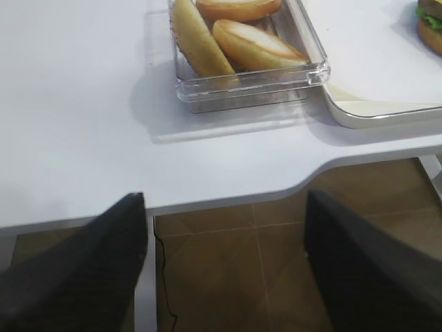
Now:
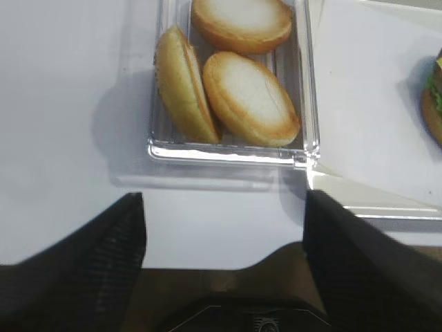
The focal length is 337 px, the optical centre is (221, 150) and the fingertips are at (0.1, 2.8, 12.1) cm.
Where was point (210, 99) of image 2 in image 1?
[221, 42]
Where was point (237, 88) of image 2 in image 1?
[242, 33]
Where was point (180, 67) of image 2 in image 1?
[190, 9]
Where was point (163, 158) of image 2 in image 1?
[194, 100]
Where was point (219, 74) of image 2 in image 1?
[225, 26]
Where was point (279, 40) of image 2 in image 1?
[271, 4]
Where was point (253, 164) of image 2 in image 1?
[272, 92]
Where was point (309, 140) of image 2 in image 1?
[317, 60]
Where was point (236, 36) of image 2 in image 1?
[234, 5]
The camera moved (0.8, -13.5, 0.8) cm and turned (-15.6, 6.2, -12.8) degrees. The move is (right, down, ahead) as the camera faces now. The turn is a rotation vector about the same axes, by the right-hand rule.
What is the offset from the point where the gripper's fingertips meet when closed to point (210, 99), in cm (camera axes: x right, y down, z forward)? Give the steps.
Match in image 1: (221, 42)
Lens distortion: small
Without the rotation = (221, 42) rotated by (15.6, -6.2, 12.8) degrees = (221, -73)
Disparity in y = -73 - 99 = -172 px
Pixels from centre = -73 - 150 = -223 px
Depth = (focal length * move down - pixels from centre * move ahead) / disparity = (337 * (-13.5) - (-223) * 0.8) / (-172) = (-4549.5 - (-178.4)) / (-172) = -4371.1 / (-172) = 25.4 cm
Right of the camera = (x - centre x) * depth / focal length = (210 - 221) * 25.4 / 337 = -0.8 cm
Down from the camera = (y - centre y) * depth / focal length = (99 - 150) * 25.4 / 337 = -3.8 cm
From the fingertips = (right, down, depth) - fingertips = (-0.8, -3.8, 25.4) - (0.1, 2.8, 12.1) = (-0.9, -6.6, 13.3) cm
Between the fingers? no
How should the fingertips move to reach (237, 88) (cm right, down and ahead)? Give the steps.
Match in image 1: (242, 33)
Lens distortion: small
Without the rotation = (242, 33) rotated by (15.6, -6.2, 12.8) degrees = (246, -77)
Disparity in y = -77 - 88 = -165 px
Pixels from centre = -77 - 150 = -227 px
Depth = (focal length * move down - pixels from centre * move ahead) / disparity = (337 * (-13.5) - (-227) * 0.8) / (-165) = (-4549.5 - (-181.6)) / (-165) = -4367.9 / (-165) = 26.5 cm
Right of the camera = (x - centre x) * depth / focal length = (237 - 221) * 26.5 / 337 = 1.3 cm
Down from the camera = (y - centre y) * depth / focal length = (88 - 150) * 26.5 / 337 = -4.9 cm
From the fingertips = (right, down, depth) - fingertips = (1.3, -4.9, 26.5) - (0.1, 2.8, 12.1) = (1.2, -7.7, 14.4) cm
Between the fingers? no
